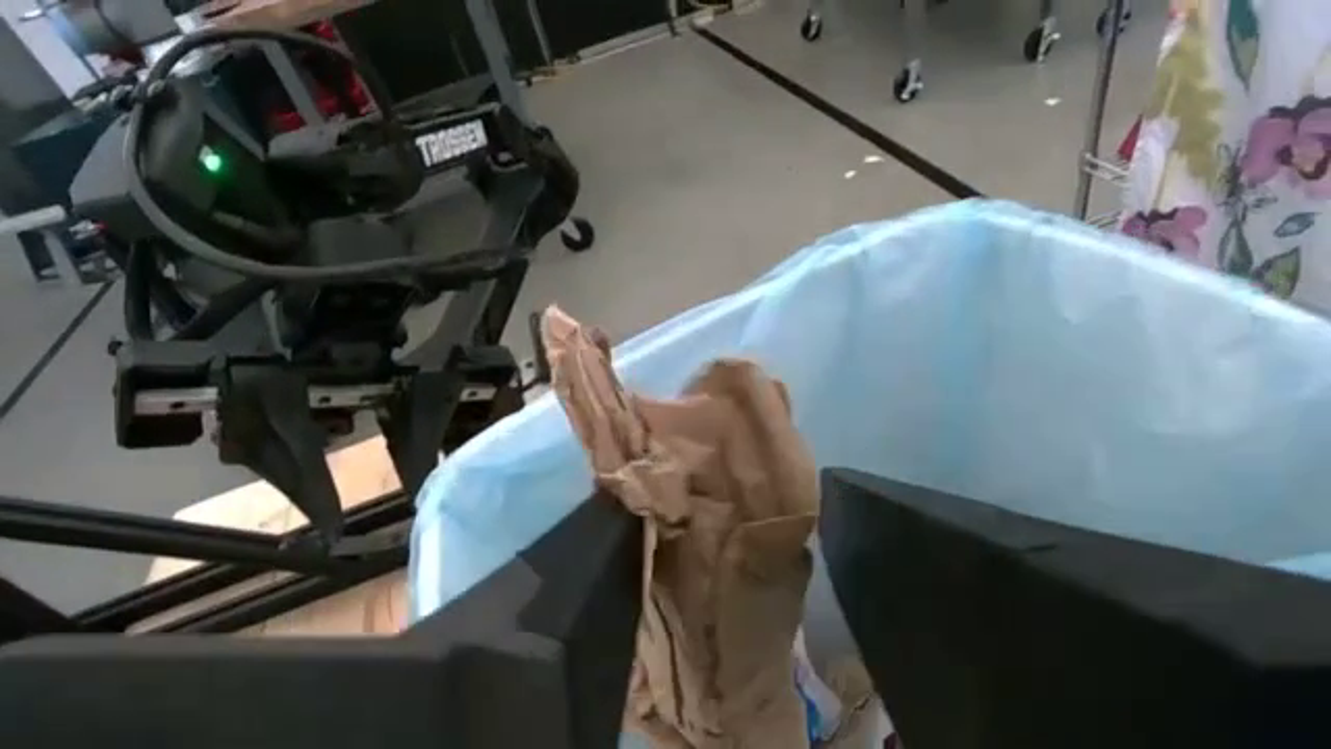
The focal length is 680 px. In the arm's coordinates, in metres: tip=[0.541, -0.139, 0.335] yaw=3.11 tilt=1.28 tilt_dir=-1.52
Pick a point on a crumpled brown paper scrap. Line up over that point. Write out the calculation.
Crumpled brown paper scrap: at (708, 502)
Spot straight below the gripper: (733, 493)
Offset right in the image ≈ -0.003 m
Offset up in the image ≈ -0.009 m
Image right, in the arm's axes = (cos(yaw), sin(yaw)) = (cos(3.11), sin(3.11)) = (-1.000, 0.032)
Image up, in the arm's axes = (-sin(yaw), cos(yaw)) = (-0.032, -1.000)
Move = offset right * image right + offset up * image up = -0.003 * (-1.000, 0.032) + (-0.009) * (-0.032, -1.000) = (0.003, 0.009) m
Goal = tip + move = (0.541, -0.139) + (0.003, 0.009) = (0.544, -0.130) m
Distance to move = sqrt(0.003^2 + 0.009^2) = 0.009 m
Lined up to begin with (within 0.02 m)? 0.009 < 0.02, so yes
